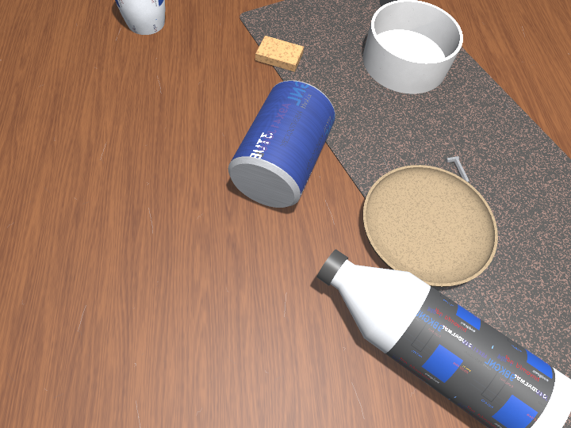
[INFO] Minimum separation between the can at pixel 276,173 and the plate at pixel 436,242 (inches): 2.4
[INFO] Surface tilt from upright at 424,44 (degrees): 90
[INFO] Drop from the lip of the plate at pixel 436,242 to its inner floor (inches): 0.6
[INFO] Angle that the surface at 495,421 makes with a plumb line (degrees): 19
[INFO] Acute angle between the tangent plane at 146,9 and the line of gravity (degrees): 5
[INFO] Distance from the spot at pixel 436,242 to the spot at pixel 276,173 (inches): 7.0
